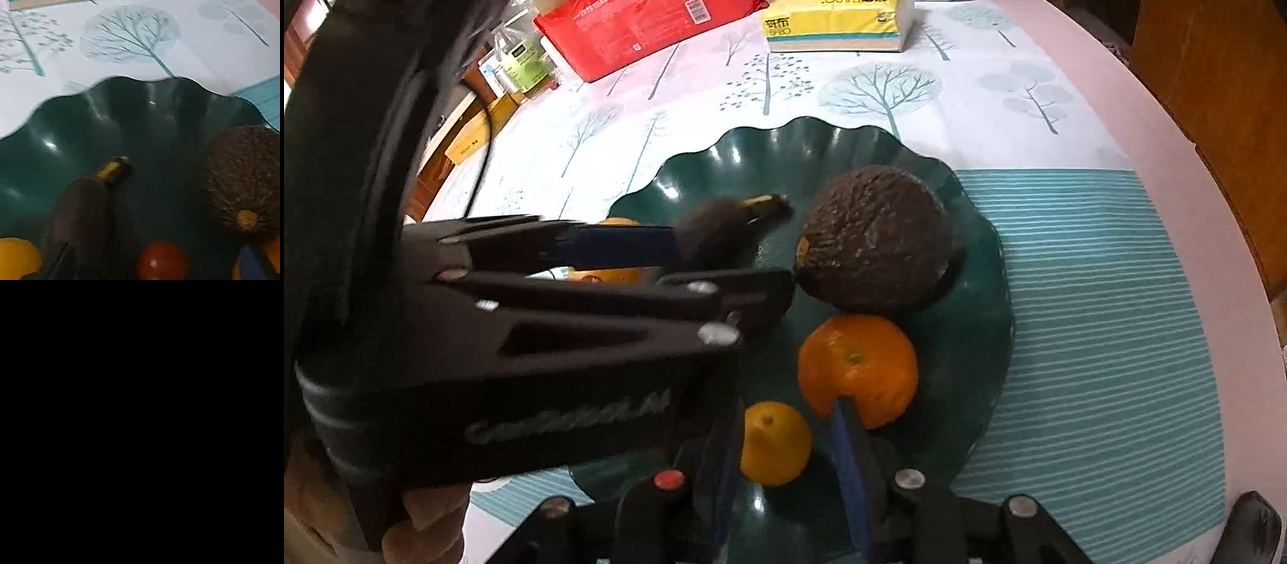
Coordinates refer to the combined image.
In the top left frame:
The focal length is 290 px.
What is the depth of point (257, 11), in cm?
28.2
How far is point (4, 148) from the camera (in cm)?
15.8
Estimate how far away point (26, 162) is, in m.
0.164
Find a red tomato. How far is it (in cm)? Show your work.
Pixel: (161, 267)
Edge pixels: (138, 263), (186, 275)
Size in pixels = sqrt((186 - 138)^2 + (275 - 263)^2) = 49 px
True size ≈ 2.4 cm
Depth = focal length * true size / size in pixels = 290 * 2.4 / 49 = 14.2 cm
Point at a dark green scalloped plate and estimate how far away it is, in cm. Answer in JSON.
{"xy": [4, 156], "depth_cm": 15.8}
